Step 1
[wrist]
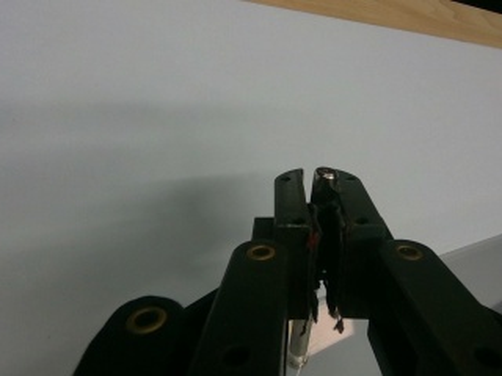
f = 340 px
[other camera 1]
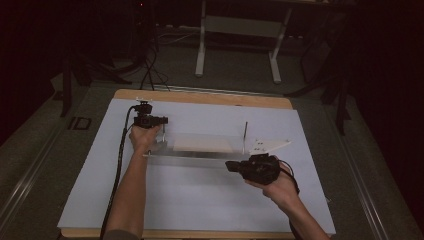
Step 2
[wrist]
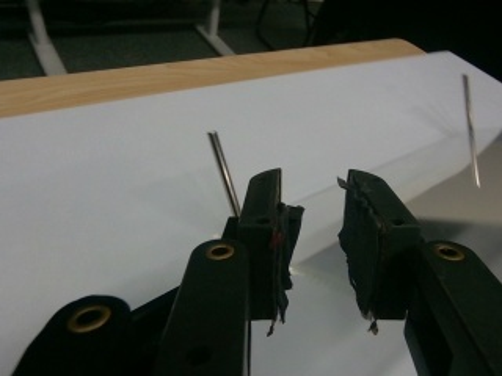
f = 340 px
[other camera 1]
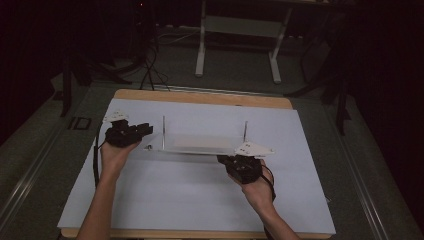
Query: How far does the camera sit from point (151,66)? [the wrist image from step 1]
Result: Along the camera's viewing axis, point (151,66) is 15.0 cm out.
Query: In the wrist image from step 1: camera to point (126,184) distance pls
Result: Point (126,184) has a depth from the camera of 12.6 cm.
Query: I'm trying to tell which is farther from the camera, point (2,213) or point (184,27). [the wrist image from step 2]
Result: Looking at point (2,213) and point (184,27), the one further back is point (184,27).
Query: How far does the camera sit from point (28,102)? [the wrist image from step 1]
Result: The distance between the camera and point (28,102) comes out to 12.5 cm.
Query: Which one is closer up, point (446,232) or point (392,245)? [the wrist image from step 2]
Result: From the camera's viewpoint, the closer of point (446,232) and point (392,245) is point (392,245).
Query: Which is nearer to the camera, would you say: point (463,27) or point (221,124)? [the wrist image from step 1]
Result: Between point (463,27) and point (221,124), the one closer to the camera is point (221,124).
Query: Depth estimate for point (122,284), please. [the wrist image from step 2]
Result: In camera coordinates, point (122,284) has a depth of 19.1 cm.
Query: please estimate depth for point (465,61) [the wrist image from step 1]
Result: Along the camera's viewing axis, point (465,61) is 26.9 cm out.
